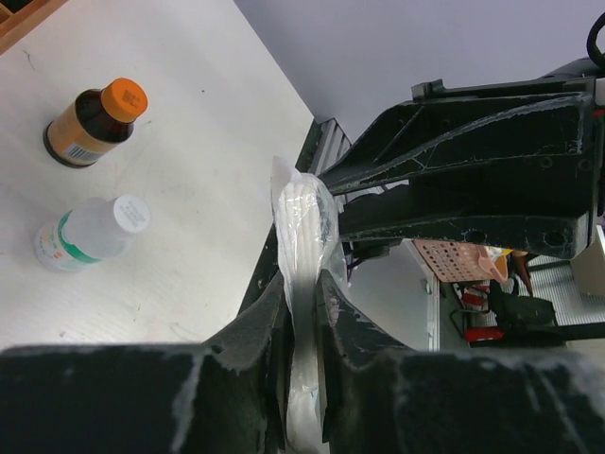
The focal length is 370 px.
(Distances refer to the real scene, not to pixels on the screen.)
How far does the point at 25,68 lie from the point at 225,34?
30.8 centimetres

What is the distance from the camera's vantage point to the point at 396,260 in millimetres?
865

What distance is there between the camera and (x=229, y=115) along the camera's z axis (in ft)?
1.668

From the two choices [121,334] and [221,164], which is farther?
[221,164]

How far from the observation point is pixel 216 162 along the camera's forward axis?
0.464 metres

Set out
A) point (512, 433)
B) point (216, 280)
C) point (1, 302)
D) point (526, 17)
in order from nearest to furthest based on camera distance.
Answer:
1. point (512, 433)
2. point (1, 302)
3. point (216, 280)
4. point (526, 17)

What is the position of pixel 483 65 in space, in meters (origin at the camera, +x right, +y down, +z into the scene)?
(0.308, -0.283, 0.643)

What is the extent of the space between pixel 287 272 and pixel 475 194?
0.117m

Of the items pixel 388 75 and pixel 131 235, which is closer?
pixel 131 235

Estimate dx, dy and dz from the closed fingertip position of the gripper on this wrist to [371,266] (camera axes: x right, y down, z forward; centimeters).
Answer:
(13.1, 6.2, 59.9)

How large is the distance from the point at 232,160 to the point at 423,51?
408mm

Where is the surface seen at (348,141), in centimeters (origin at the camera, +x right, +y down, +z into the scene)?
(8.6, -18.3, 79.7)

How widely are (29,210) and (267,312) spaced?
0.281m

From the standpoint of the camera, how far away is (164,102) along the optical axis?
0.420 meters

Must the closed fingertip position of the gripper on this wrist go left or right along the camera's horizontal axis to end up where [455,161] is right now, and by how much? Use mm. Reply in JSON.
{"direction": "right", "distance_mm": 68}

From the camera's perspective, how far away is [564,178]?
0.160m

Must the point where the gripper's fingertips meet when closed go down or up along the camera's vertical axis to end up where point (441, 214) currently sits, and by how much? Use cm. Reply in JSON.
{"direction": "up", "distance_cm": 2.5}

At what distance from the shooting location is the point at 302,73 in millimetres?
718

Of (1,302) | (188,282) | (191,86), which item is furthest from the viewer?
(191,86)

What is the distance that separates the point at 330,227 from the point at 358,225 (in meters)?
0.050

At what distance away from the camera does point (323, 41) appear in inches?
26.25

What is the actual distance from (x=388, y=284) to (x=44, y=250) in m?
0.644

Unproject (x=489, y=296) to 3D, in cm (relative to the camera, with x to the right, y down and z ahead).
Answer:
(199.8, 77.5, 405.2)

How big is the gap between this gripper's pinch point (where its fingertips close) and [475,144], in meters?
0.093

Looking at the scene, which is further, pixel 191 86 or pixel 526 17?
pixel 526 17

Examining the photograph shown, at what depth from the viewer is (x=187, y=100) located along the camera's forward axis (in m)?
0.450

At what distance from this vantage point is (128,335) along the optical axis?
32.1cm
